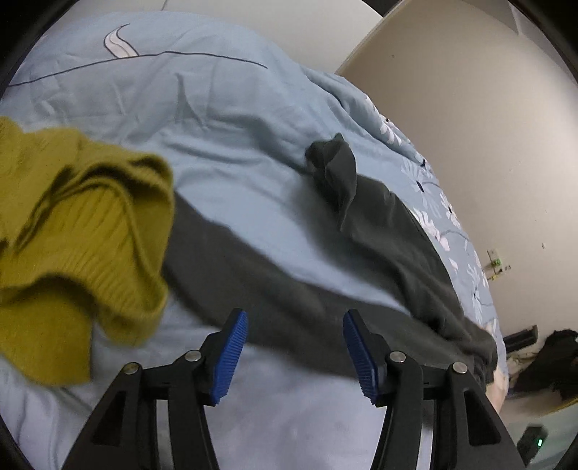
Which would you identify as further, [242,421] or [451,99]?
[451,99]

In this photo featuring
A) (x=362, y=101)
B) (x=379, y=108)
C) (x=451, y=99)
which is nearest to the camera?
(x=362, y=101)

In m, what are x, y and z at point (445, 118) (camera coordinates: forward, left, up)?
(1.329, -1.339, 1.173)

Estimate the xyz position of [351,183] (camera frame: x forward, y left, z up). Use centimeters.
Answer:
(25.3, -7.2, 8.4)

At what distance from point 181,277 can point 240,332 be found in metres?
0.114

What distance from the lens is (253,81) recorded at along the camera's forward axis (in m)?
0.232

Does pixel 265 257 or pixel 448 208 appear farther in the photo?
pixel 448 208

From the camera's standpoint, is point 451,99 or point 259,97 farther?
point 451,99

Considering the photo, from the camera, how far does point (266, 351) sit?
0.201m

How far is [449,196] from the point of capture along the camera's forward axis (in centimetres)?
150.3

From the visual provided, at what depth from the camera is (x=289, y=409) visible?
0.180 m

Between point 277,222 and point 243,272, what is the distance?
0.322 ft

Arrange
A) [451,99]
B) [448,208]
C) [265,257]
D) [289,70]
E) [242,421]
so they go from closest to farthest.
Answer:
1. [242,421]
2. [265,257]
3. [289,70]
4. [448,208]
5. [451,99]

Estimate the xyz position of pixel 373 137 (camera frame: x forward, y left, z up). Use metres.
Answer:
(0.597, -0.255, 0.360)

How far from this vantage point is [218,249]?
0.212 metres

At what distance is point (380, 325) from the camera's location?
235 mm

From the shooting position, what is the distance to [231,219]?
0.256m

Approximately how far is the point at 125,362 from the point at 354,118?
2.391 ft

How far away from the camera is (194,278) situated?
0.191 m

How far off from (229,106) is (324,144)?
14.6 centimetres

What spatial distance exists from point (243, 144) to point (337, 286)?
233mm

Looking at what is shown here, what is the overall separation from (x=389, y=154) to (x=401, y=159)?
0.224 ft

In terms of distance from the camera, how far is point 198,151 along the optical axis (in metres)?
0.252
